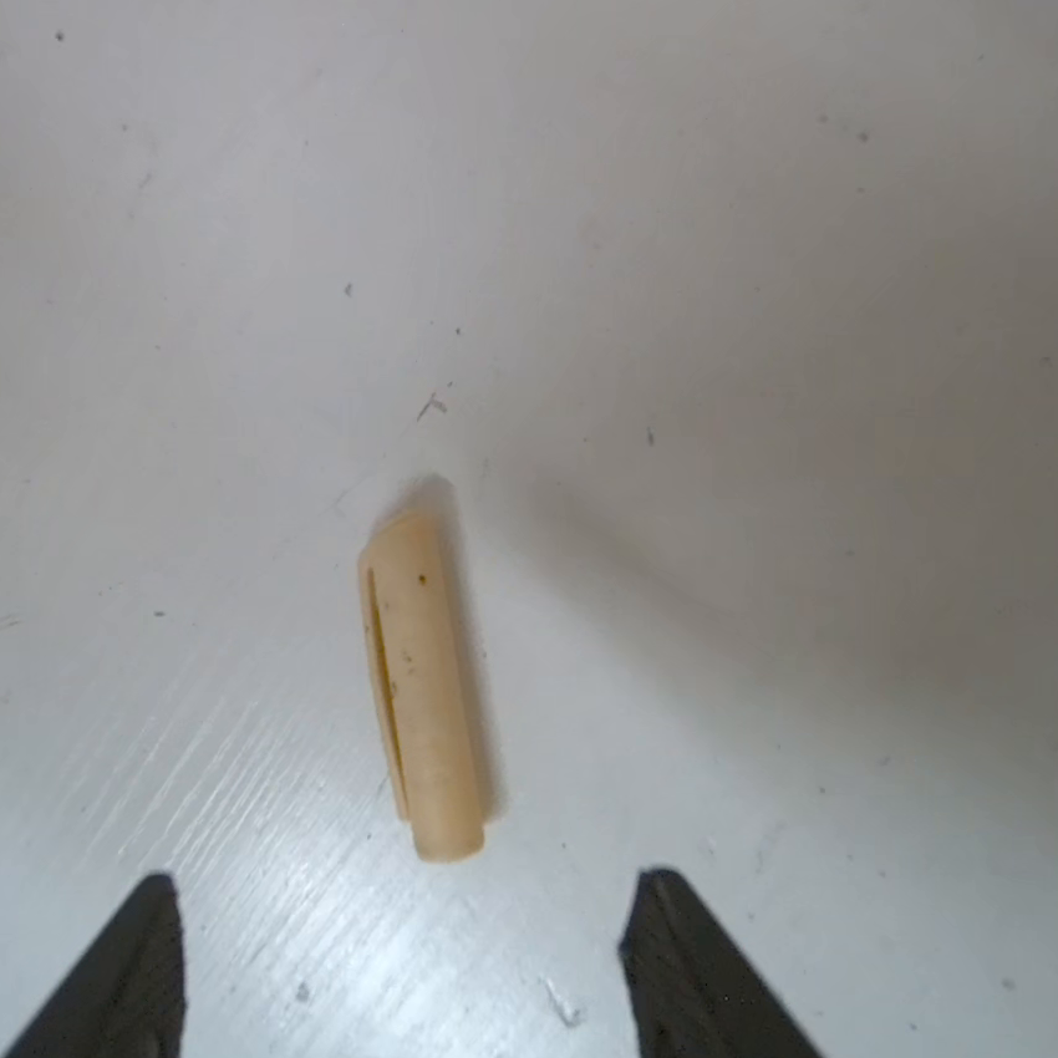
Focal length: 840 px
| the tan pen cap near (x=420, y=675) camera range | 15.2 cm |
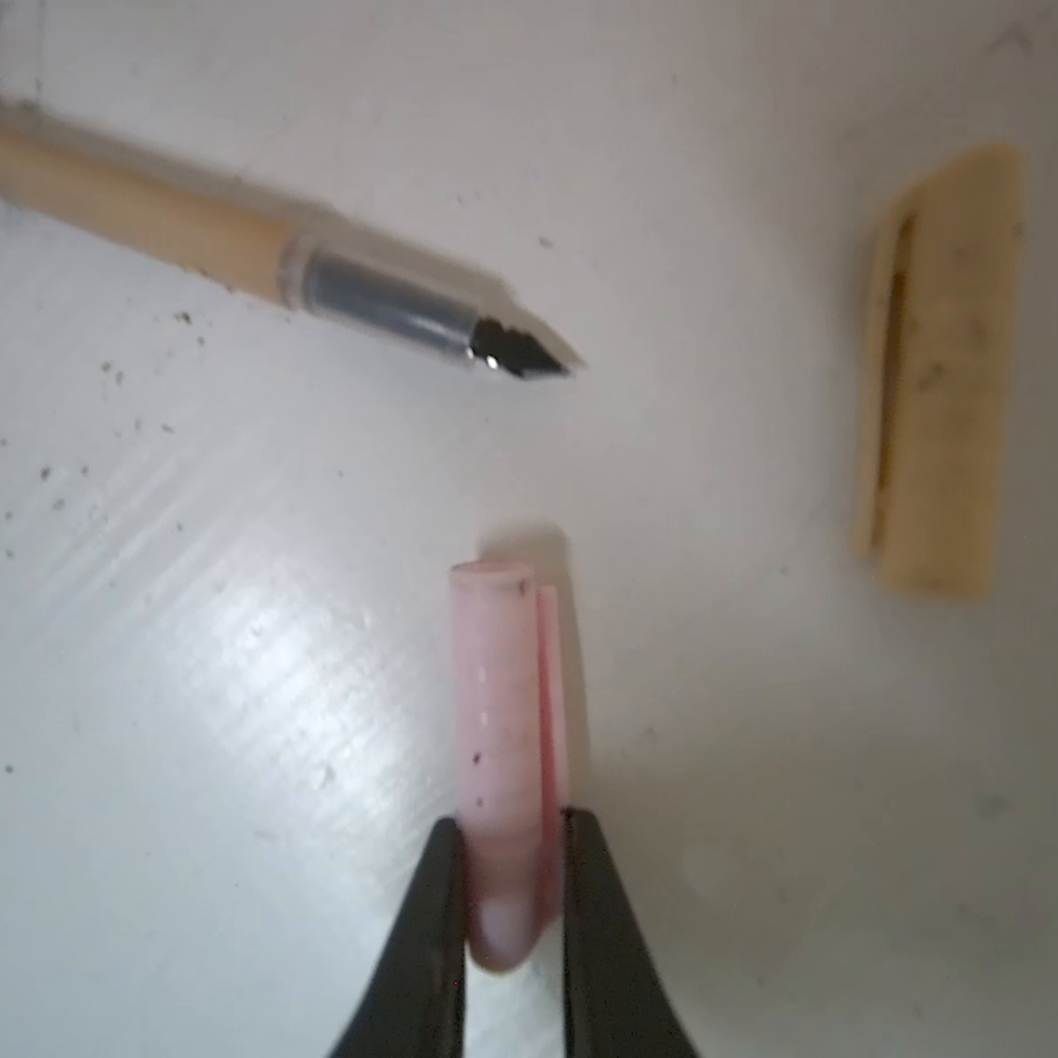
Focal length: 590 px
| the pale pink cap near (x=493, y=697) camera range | 8.6 cm |
